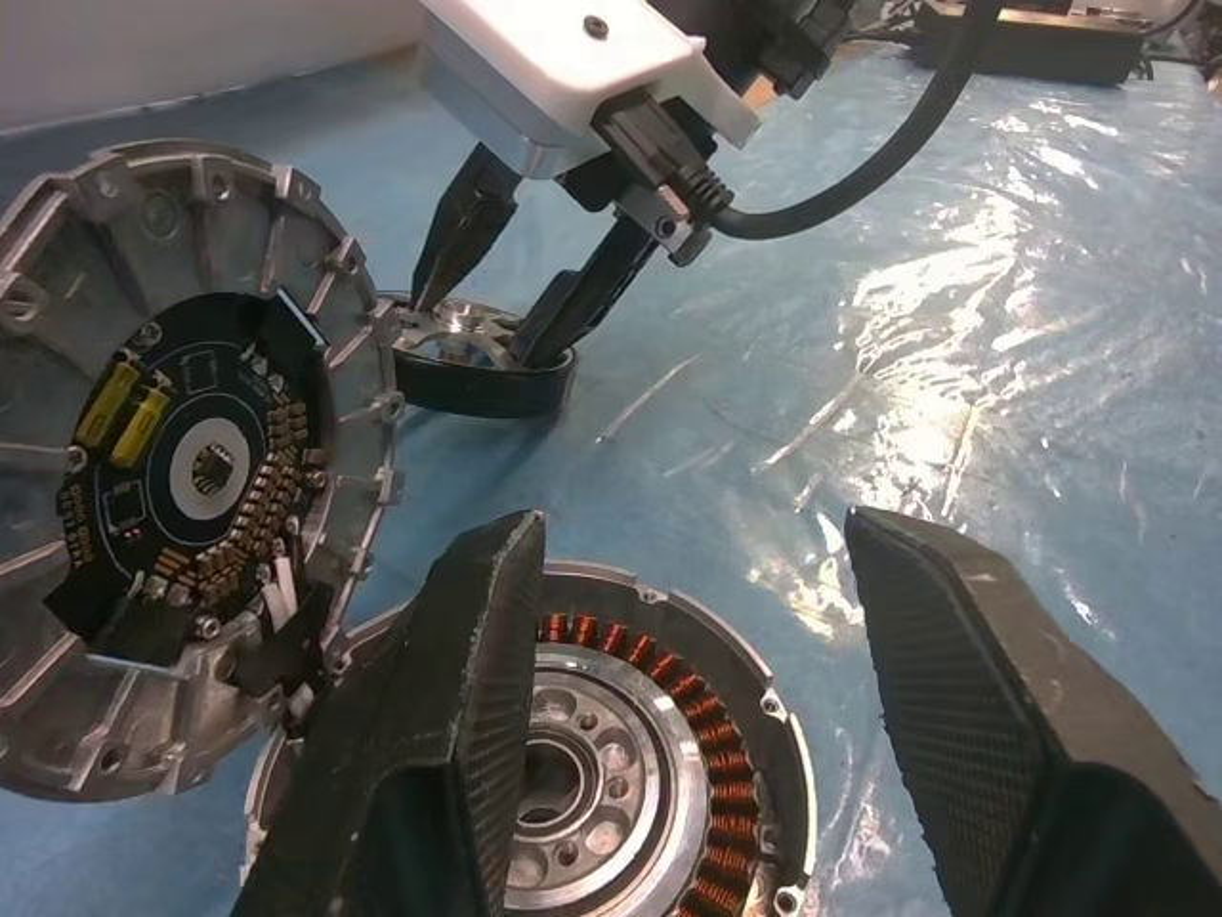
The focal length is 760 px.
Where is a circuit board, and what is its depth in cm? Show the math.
Pixel: (197, 438)
Edge pixels: (147, 662), (229, 294)
Size in the image = sqrt((229 - 147)^2 + (662 - 294)^2) = 377 px
Actual size: about 5.4 cm
Depth = focal length * actual size / size in the image = 760 * 5.4 / 377 = 10.9 cm
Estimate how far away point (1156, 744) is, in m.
0.06
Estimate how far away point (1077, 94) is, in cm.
67.3
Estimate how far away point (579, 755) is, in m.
0.14
